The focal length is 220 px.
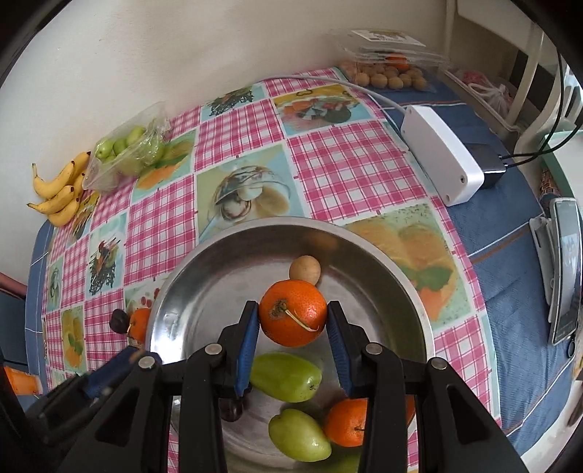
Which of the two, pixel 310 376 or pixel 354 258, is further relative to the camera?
pixel 354 258

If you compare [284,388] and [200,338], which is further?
[200,338]

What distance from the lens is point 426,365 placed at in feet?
0.213

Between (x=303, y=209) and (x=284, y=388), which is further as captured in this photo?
(x=303, y=209)

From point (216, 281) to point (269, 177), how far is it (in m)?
0.121

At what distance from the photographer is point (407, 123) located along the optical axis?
20.0 centimetres

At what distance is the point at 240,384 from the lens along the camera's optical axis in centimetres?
6.7

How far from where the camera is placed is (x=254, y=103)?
29.7 cm

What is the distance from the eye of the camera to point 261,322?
0.367 ft

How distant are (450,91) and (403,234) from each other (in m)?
0.333

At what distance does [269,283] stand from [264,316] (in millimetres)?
82

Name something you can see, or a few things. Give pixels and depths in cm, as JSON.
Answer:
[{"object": "small brown ball-shaped fruit", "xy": [305, 269], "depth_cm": 16.8}, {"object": "orange", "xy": [293, 314], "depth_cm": 10.3}]

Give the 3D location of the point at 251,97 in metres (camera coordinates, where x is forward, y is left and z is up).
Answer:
(0.303, 0.064, 0.251)

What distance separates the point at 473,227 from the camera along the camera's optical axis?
0.170 metres

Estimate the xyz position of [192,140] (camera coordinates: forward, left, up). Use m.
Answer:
(0.292, 0.151, 0.168)

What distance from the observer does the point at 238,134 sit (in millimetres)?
266

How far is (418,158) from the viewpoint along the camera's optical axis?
0.676 feet

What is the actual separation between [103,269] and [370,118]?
42.7 centimetres
